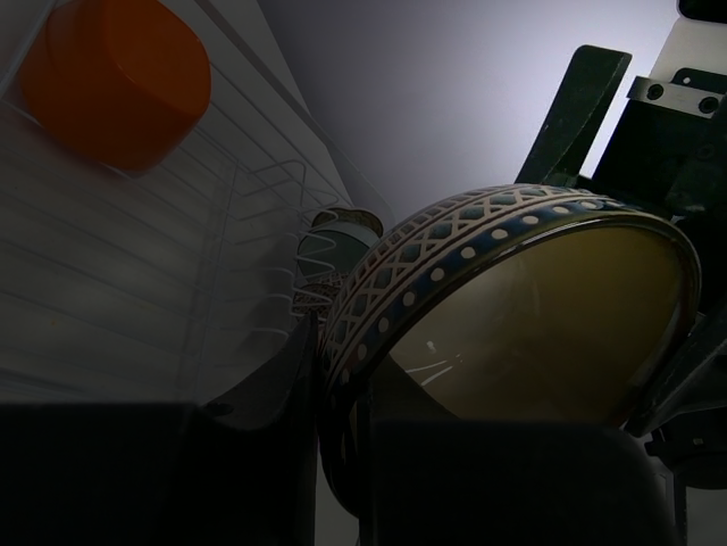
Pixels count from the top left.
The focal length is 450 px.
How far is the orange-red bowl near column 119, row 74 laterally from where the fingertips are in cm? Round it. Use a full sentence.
Measured sideways from the fingers, the position of the orange-red bowl near column 119, row 74 is 15 centimeters to the left.

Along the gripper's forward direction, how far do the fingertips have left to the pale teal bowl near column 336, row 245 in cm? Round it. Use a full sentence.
Projected onto the approach axis, the distance from the fingertips to the pale teal bowl near column 336, row 245 comes to 25 centimeters.

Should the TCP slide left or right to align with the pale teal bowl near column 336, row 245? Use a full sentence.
Compared with the jaws, the pale teal bowl near column 336, row 245 is off to the left.

